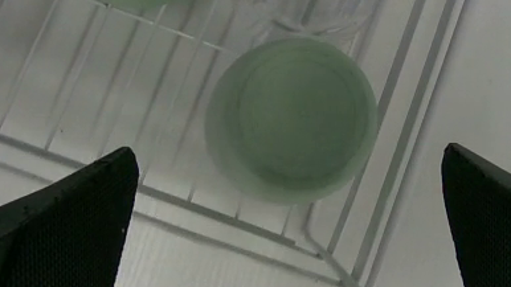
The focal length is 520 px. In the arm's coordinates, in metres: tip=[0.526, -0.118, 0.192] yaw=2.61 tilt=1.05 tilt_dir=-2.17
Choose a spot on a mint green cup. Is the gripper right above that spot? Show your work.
Mint green cup: pixel (290, 132)
Where the gripper would land: (275, 160)
Error right in the image: about 0.006 m
Error up in the image: about 0.010 m
Image right, in the arm's axes = (cos(yaw), sin(yaw)) = (cos(2.61), sin(2.61)) = (-0.862, 0.507)
Image up, in the arm's axes = (-sin(yaw), cos(yaw)) = (-0.507, -0.862)
Move = error right * image right + error up * image up = 0.006 * (-0.862, 0.507) + 0.010 * (-0.507, -0.862) = (-0.010, -0.006) m
New position = tip + move = (0.526, -0.118) + (-0.010, -0.006) = (0.516, -0.124) m
Length of the move = sqrt((-0.010)^2 + (-0.006)^2) = 0.012 m
Lined up (within 0.02 m)? 0.012 < 0.02, so yes
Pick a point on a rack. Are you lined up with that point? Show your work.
Rack: pixel (78, 77)
Where the gripper would land: (275, 160)
Error right in the image: about -0.107 m
Error up in the image: about 0.056 m
Image right, in the arm's axes = (cos(yaw), sin(yaw)) = (cos(2.61), sin(2.61)) = (-0.862, 0.507)
Image up, in the arm's axes = (-sin(yaw), cos(yaw)) = (-0.507, -0.862)
Move = error right * image right + error up * image up = -0.107 * (-0.862, 0.507) + 0.056 * (-0.507, -0.862) = (0.064, -0.103) m
New position = tip + move = (0.526, -0.118) + (0.064, -0.103) = (0.590, -0.221) m
Length of the move = sqrt(0.064^2 + (-0.103)^2) = 0.121 m
Lined up (within 0.02 m)? 0.121 >= 0.02, so no
